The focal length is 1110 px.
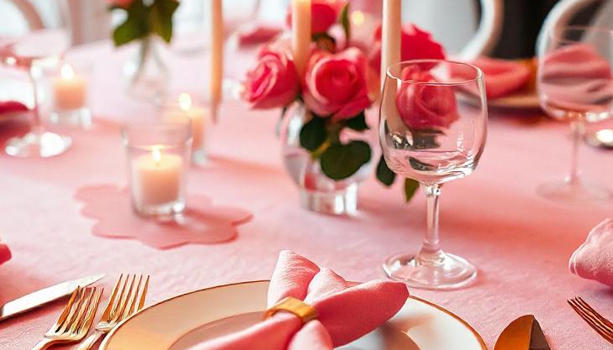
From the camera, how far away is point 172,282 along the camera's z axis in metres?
1.12

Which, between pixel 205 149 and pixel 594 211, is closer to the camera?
pixel 594 211

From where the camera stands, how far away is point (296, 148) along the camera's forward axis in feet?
4.37

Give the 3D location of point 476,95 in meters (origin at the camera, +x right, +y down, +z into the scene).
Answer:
(0.16, -0.07, 1.02)

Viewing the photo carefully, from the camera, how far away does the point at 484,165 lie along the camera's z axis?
4.87ft

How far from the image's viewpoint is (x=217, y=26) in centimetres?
146

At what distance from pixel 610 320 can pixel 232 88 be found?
0.95 metres

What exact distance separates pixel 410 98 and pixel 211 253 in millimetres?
309

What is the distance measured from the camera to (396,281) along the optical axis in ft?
3.29

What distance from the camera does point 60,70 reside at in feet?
5.57

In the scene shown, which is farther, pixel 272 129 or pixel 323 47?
pixel 272 129

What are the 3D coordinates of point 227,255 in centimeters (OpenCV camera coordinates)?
(-8, 9, 119)

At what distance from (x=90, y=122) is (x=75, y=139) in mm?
80

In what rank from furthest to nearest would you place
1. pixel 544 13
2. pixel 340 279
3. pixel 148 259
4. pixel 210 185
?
pixel 544 13, pixel 210 185, pixel 148 259, pixel 340 279

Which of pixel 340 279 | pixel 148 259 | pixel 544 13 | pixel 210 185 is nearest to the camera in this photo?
pixel 340 279

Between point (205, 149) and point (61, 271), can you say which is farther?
point (205, 149)

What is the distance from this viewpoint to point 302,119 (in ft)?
4.27

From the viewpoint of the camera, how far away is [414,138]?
1.04 meters

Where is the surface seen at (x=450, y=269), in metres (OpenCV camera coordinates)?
(0.15, 0.10, 1.14)

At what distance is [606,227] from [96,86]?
3.29ft

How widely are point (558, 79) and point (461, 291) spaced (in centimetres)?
37

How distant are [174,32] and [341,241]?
72 centimetres

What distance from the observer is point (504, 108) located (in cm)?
171
